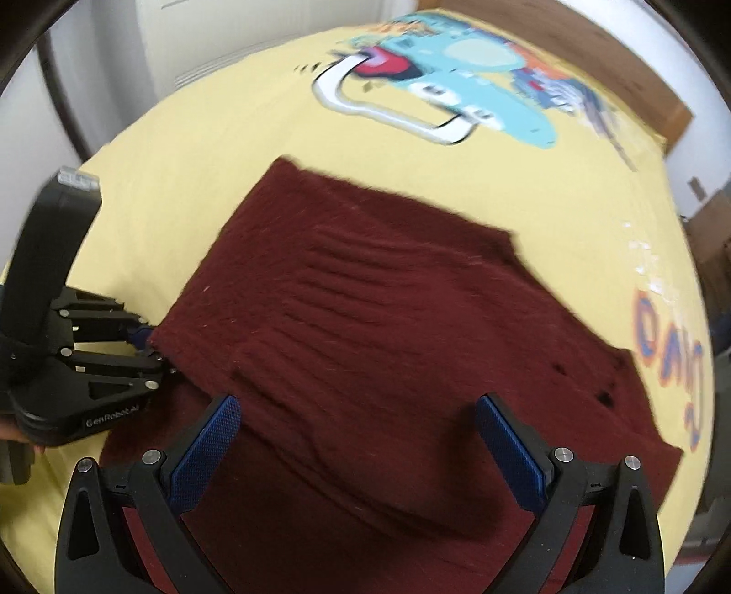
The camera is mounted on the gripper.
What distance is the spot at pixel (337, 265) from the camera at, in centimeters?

17.2 cm

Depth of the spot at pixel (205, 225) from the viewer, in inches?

7.9 in

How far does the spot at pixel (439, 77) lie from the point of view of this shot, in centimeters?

37.9 cm

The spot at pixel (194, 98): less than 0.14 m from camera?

nope

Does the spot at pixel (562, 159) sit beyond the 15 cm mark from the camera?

yep

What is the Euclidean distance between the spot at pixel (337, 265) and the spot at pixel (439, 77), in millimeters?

490 mm

